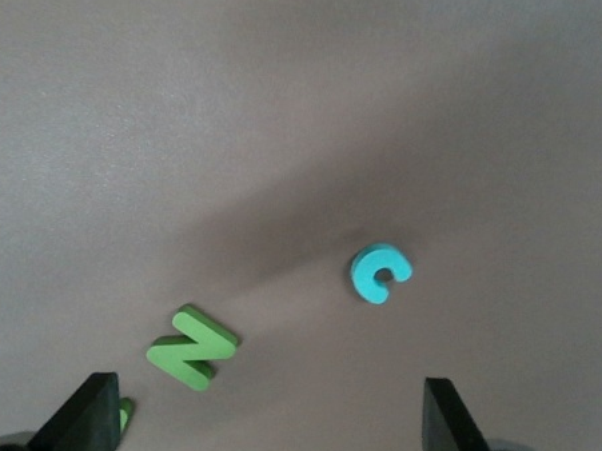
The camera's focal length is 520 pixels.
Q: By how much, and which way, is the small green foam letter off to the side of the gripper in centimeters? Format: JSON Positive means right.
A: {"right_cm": -4.5}
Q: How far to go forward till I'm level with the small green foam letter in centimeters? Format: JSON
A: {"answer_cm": 6.6}
